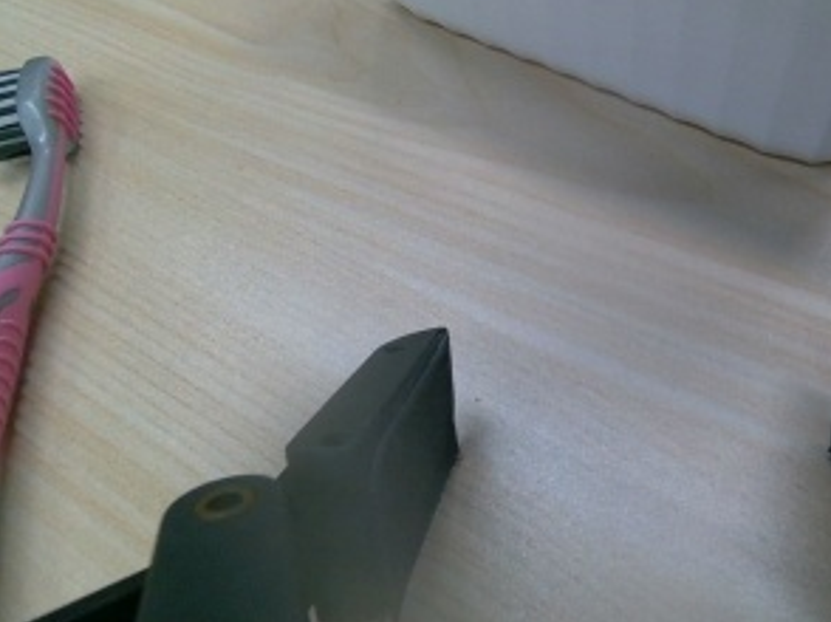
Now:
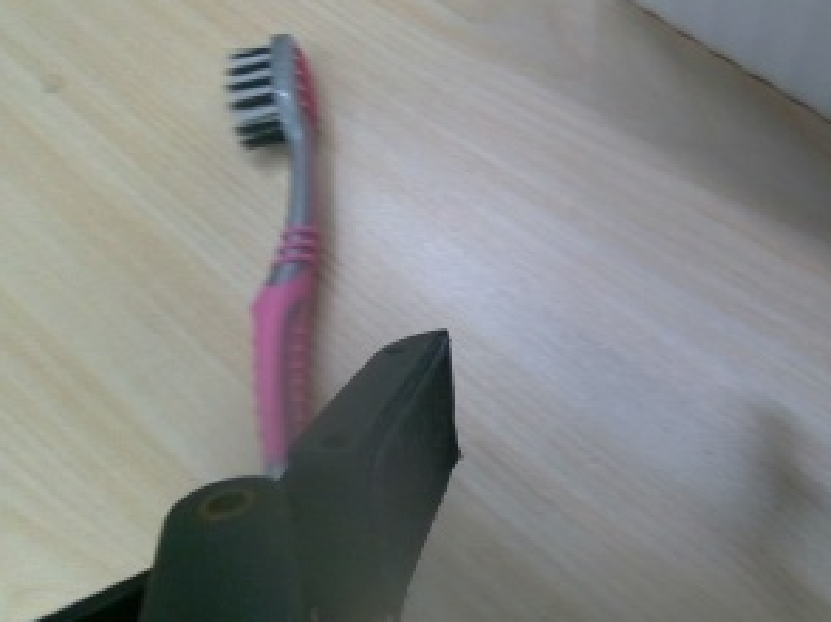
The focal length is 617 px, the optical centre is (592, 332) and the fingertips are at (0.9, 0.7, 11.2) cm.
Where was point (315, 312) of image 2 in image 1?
[40, 308]
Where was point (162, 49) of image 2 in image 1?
out of view
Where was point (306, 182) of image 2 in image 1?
[45, 180]
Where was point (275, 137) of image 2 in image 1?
[23, 150]
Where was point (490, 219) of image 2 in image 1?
[257, 207]
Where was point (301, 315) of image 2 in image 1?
[15, 306]
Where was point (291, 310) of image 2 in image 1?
[0, 299]
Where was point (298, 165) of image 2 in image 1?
[37, 165]
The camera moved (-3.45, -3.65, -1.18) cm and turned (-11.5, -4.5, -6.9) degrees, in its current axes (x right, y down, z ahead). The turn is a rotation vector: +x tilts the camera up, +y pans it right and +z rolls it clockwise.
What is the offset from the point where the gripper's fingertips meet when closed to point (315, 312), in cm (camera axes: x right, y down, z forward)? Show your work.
Match in image 1: (40, 308)
Lens distortion: small
With the camera's turn undone = (40, 308) rotated by (11.5, 4.5, 6.9) degrees = (117, 125)
Disparity in x = 117 - 315 = -198 px
Pixels from centre = 117 - 592 = -475 px
Depth = (focal length · move right - pixels from centre · move ahead) / disparity = (617 · (-3.45) - (-475) · (-1.18)) / (-198) = (-2128.65 - 560.5) / (-198) = -2689.15 / (-198) = 13.6 cm
Right of the camera = (x - centre x) · depth / focal length = (315 - 592) · 13.6 / 617 = -6.1 cm
Down from the camera = (y - centre y) · depth / focal length = (312 - 332) · 13.6 / 617 = -0.4 cm
From the fingertips = (right, down, depth) - fingertips = (-6.1, -0.4, 13.6) - (0.9, 0.7, 11.2) = (-7.0, -1.1, 2.4) cm
Between the fingers? no
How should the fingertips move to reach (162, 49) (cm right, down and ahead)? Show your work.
Match in image 1: out of view, so can't triangulate
Depth by eye ≈ 16.3 cm
Right of the camera ≈ -11.5 cm
Down from the camera ≈ -7.6 cm
From the fingertips = (right, down, depth) - fingertips = (-11.5, -7.6, 16.3) - (0.9, 0.7, 11.2) = (-12.4, -8.3, 5.1) cm
Between the fingers? no
